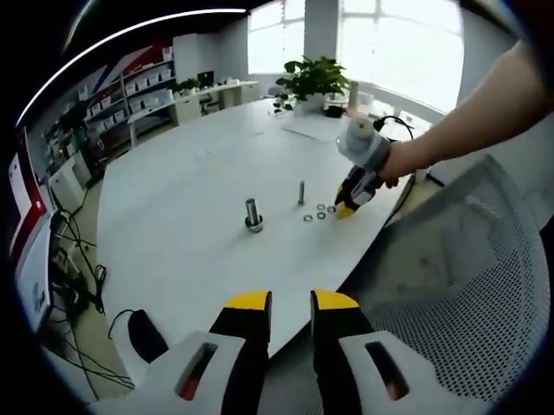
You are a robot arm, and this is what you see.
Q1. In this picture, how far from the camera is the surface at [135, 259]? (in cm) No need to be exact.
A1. Approximately 29 centimeters

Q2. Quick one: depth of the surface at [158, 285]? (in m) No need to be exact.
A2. Approximately 0.26 meters

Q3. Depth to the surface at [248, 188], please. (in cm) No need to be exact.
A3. Approximately 45 centimeters

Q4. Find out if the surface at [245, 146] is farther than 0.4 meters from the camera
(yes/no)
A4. Yes

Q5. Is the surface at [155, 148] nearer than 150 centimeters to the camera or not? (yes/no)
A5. Yes

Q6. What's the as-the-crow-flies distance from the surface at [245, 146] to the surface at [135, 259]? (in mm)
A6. Approximately 510 millimeters

